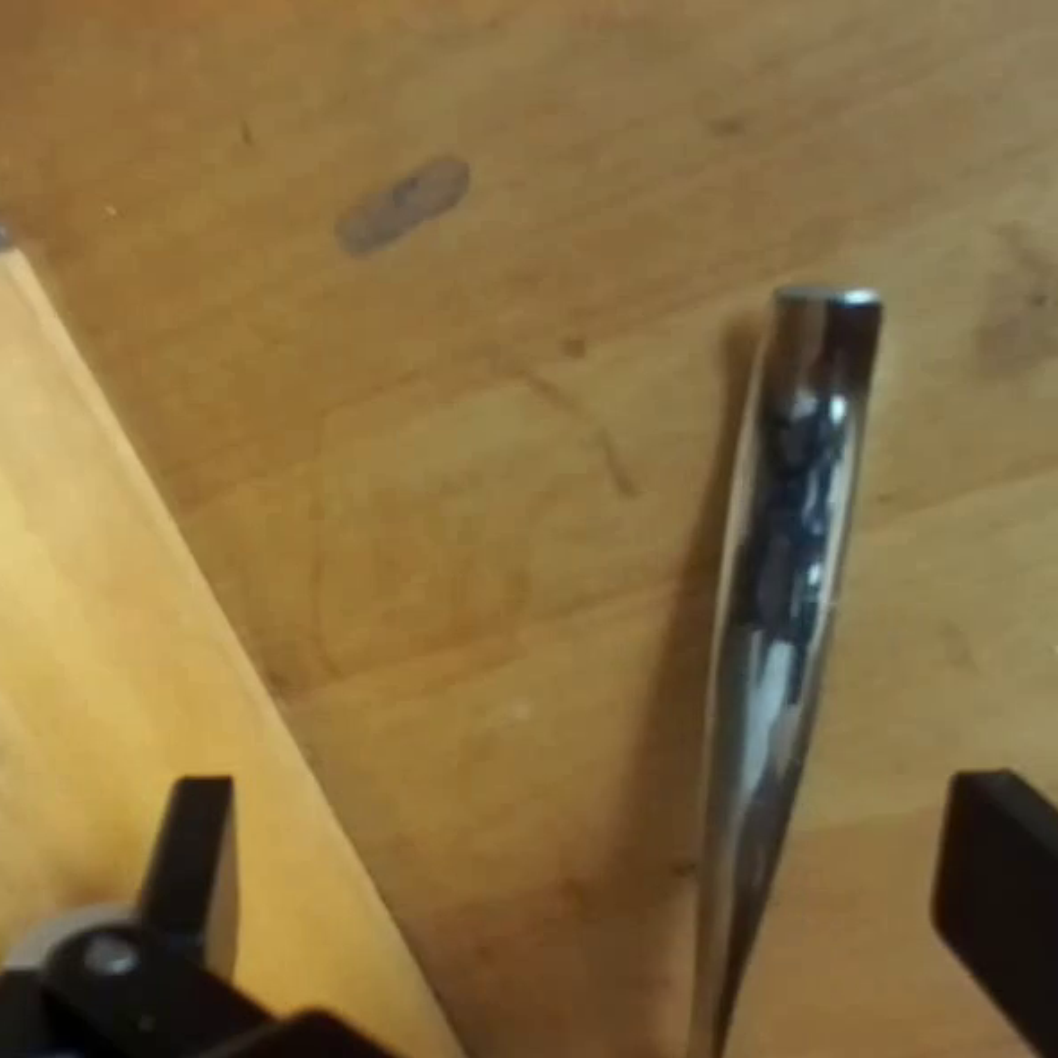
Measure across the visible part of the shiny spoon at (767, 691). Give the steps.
Actual size ~ 1.5 cm
Endpoints: (713, 682), (819, 700)
Apparent size = sqrt((819 - 713)**2 + (700 - 682)**2) = 108 px
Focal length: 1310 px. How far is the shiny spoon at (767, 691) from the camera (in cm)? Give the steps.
Distance = focal length * actual size / apparent size = 1310 * 1.5 / 108 = 18.2 cm
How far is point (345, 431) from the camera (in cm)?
19.9
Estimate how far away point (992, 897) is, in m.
0.15
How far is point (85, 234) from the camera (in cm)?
19.5
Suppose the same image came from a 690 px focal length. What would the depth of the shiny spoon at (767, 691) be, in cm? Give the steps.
Distance = focal length * actual size / apparent size = 690 * 1.5 / 108 = 9.6 cm
